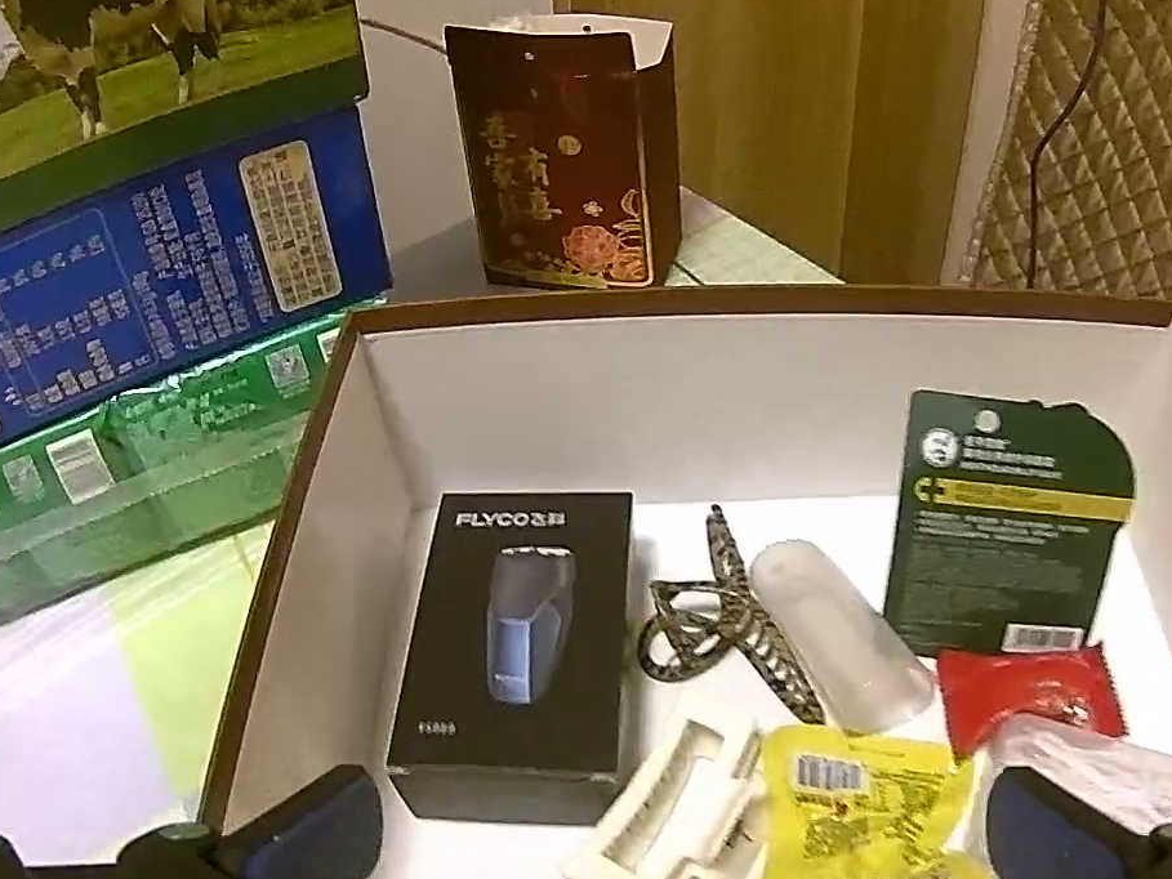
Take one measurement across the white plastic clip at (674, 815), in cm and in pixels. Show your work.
Physical size ≈ 5.2 cm
Edges: (631, 781), (746, 871)
Size in the image = √((746 - 631)² + (871 - 781)²) = 146 px
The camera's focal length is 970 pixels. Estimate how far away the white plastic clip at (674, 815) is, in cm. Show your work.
Distance = focal length × physical size / size in the image = 970 × 5.2 / 146 = 34.5 cm
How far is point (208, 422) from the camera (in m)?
0.381
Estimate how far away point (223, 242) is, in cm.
34.0
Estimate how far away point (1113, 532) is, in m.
0.353
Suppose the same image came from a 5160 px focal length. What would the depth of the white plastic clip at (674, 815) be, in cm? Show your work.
Distance = focal length × physical size / size in the image = 5160 × 5.2 / 146 = 183.8 cm
